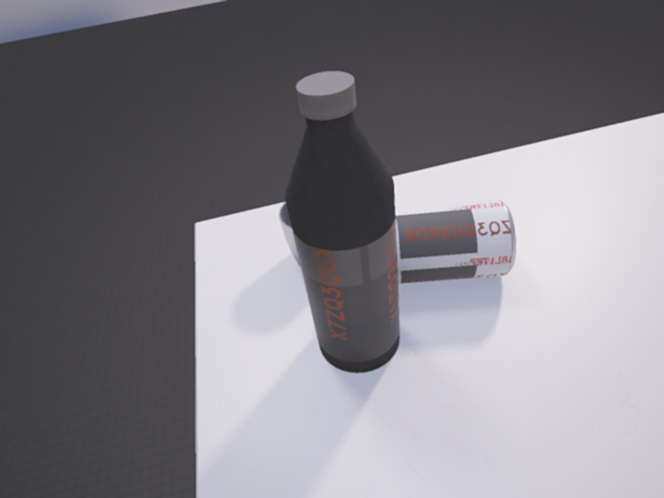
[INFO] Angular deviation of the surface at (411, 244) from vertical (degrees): 42
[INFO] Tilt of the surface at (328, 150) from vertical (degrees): 26
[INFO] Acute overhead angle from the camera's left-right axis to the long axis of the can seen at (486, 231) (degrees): 0
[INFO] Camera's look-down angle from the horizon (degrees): 41
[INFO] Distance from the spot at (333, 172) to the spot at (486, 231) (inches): 7
